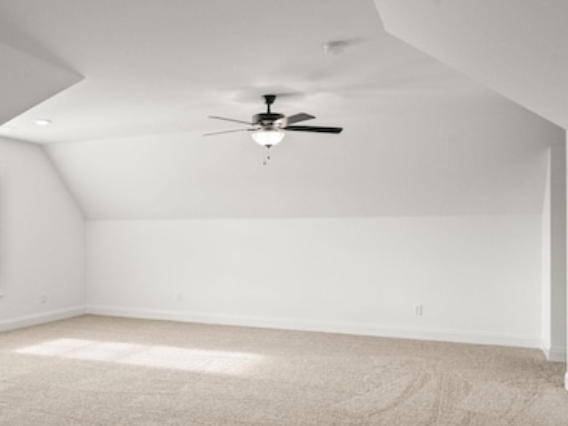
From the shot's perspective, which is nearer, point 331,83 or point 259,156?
point 331,83

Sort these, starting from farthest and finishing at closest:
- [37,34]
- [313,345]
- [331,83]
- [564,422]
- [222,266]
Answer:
[222,266]
[313,345]
[331,83]
[564,422]
[37,34]

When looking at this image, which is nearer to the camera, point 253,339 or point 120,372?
point 120,372

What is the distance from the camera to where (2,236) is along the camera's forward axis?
7.00 metres

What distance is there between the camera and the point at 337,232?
7.60 metres

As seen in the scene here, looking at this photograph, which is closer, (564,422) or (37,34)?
(37,34)

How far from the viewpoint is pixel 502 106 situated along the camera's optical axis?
18.8 ft

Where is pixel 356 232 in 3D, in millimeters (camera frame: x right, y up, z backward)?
(899, -258, -7520)

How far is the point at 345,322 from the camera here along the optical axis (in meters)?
7.50

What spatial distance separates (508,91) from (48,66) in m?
2.94

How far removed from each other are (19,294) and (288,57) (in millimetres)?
5191

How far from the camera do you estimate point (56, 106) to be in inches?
215

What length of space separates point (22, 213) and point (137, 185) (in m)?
1.58

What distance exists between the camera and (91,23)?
10.8ft

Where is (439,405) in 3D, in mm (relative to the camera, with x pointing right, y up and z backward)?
(1135, -1425, -4416)

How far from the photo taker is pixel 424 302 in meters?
7.23

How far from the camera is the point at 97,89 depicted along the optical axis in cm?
483

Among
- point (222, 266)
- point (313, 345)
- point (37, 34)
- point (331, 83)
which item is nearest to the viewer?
point (37, 34)

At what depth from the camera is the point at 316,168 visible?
7001 mm

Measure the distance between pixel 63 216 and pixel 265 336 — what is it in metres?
3.50

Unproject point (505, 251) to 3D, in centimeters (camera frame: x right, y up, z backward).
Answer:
(251, -45, -699)

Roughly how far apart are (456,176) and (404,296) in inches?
62.8

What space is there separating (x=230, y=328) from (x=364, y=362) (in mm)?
2390
